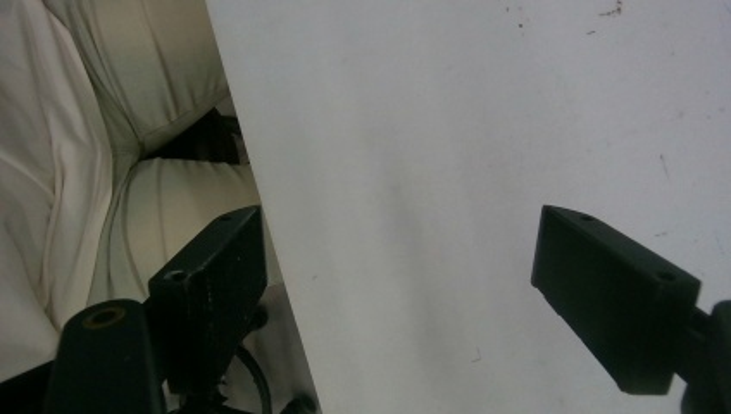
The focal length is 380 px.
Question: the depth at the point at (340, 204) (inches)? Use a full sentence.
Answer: In camera coordinates, the point at (340, 204) has a depth of 9.3 inches.

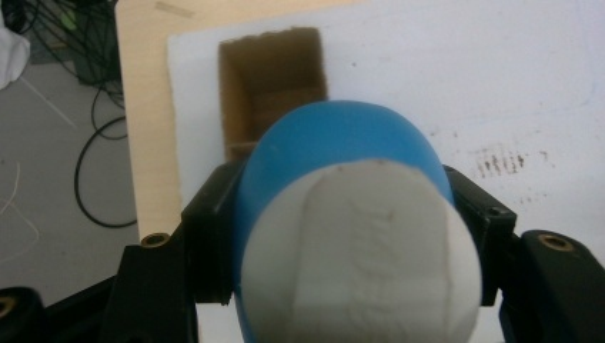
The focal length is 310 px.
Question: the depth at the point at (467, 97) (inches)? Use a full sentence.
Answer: In camera coordinates, the point at (467, 97) has a depth of 17.0 inches.

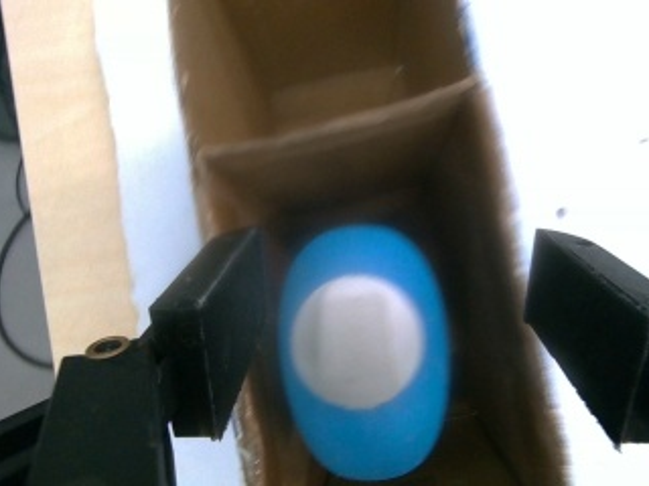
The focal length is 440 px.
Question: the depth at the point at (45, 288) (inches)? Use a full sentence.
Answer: In camera coordinates, the point at (45, 288) has a depth of 13.4 inches.

